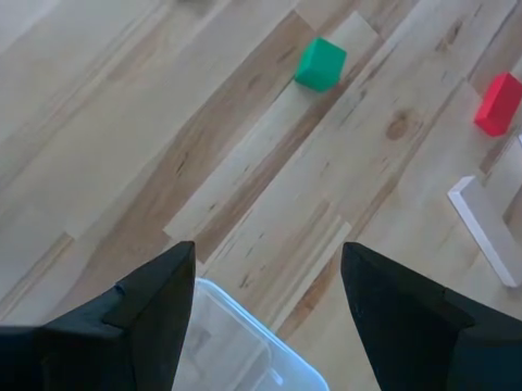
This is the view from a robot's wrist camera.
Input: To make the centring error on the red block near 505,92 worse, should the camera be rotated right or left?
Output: left
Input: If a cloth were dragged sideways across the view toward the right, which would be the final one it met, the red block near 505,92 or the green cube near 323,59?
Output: the red block
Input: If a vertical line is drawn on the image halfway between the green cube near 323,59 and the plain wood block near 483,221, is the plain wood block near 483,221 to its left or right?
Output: right
